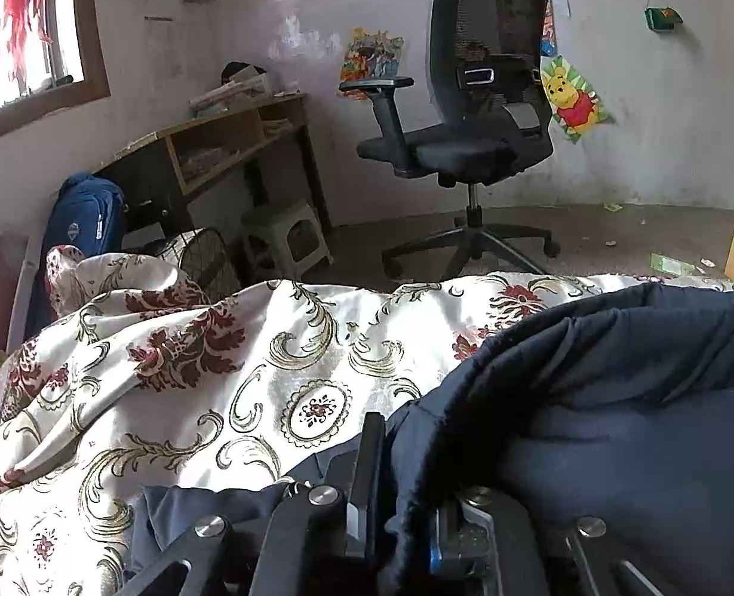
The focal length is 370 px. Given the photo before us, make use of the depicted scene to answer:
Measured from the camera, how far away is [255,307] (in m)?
0.433

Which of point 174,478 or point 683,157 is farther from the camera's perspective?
point 683,157

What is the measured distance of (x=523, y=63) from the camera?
0.774 meters

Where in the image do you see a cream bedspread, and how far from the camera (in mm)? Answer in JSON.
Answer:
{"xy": [196, 393], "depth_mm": 344}

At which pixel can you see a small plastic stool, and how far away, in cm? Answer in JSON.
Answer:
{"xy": [285, 238], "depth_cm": 136.5}

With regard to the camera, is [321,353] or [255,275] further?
[255,275]

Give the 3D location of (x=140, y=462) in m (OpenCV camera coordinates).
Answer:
(-0.200, 0.134, 0.250)

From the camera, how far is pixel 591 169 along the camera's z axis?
1.540 m

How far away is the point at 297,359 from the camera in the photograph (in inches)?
14.53

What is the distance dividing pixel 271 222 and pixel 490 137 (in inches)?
33.54

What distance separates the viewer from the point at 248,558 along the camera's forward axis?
0.209 feet

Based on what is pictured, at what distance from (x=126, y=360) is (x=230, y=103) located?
1214 millimetres

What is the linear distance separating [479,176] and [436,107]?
9.08 inches

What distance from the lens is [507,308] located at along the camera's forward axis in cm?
35.4

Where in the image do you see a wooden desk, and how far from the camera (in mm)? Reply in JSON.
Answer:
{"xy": [214, 143], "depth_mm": 892}

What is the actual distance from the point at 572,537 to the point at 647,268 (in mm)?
1489

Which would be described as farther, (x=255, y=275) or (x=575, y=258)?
(x=255, y=275)

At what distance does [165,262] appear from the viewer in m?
0.506

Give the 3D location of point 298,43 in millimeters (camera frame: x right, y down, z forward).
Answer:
(-342, -1188, 1397)

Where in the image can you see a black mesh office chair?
(465, 113)

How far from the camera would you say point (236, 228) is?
156.3cm

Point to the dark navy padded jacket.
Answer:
[673, 424]
